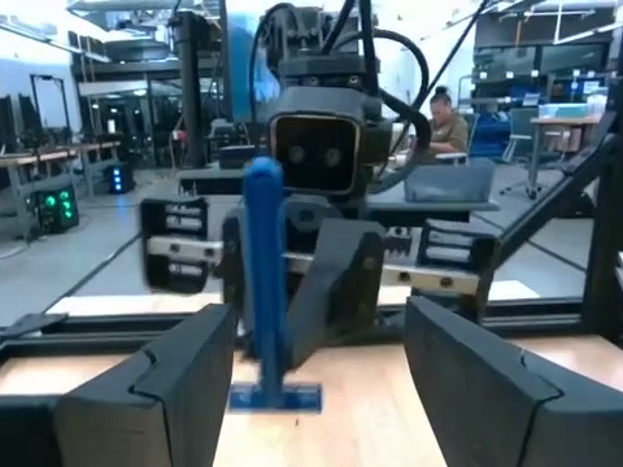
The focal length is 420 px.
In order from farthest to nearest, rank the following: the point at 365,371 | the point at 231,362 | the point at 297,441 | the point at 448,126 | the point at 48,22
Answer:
the point at 48,22 → the point at 448,126 → the point at 365,371 → the point at 297,441 → the point at 231,362

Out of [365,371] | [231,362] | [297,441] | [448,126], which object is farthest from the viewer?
[448,126]

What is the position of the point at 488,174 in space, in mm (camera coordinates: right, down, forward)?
(386, -129, 954)

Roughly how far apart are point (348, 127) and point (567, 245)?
387.9 centimetres

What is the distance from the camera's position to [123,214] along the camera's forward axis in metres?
4.78

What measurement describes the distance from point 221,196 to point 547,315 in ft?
2.55

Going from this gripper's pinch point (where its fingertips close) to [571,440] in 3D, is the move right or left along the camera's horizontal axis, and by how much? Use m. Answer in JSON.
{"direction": "right", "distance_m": 0.031}

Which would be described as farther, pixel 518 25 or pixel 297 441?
pixel 518 25

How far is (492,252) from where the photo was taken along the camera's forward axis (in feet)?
0.66

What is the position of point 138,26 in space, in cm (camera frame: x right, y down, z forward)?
(-207.6, -248.0, 487.7)

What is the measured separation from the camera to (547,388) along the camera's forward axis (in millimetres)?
64

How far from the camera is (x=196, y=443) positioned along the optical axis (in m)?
0.07

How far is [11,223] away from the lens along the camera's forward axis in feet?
13.18

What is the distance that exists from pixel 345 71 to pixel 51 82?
5.50m

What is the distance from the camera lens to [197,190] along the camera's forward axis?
43.11 inches

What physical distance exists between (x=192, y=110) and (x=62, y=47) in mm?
4807

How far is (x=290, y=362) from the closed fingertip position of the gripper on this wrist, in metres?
0.05

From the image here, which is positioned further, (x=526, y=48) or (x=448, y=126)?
(x=526, y=48)

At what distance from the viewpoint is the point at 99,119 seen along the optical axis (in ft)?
16.08

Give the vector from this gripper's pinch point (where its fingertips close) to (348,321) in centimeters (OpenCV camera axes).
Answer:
(1.5, 2.1, 8.8)

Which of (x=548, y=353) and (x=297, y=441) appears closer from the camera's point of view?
(x=297, y=441)

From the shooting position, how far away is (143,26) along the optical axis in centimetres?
488.5

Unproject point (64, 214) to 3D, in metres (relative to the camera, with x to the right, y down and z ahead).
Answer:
(-2.598, -0.198, 4.210)

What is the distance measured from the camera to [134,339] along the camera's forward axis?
1.581 ft

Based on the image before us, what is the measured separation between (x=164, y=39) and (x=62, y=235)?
2.63 metres

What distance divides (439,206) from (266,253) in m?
0.87

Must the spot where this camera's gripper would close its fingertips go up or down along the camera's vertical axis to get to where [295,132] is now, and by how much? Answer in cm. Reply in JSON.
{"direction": "up", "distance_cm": 7.2}
